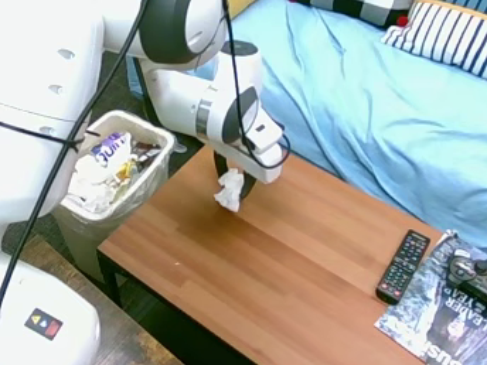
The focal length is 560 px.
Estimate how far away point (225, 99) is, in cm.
87.4
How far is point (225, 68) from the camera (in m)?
0.90
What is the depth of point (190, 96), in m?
0.89
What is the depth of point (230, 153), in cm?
107.6
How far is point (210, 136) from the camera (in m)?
0.91
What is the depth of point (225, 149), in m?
1.08
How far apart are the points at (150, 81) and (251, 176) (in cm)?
33.1
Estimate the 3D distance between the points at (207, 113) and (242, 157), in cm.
19.8
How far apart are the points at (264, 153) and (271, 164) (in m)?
0.03
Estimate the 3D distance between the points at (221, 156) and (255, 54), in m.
0.27
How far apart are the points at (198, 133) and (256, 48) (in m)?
0.17
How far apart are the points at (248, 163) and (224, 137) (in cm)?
16.7
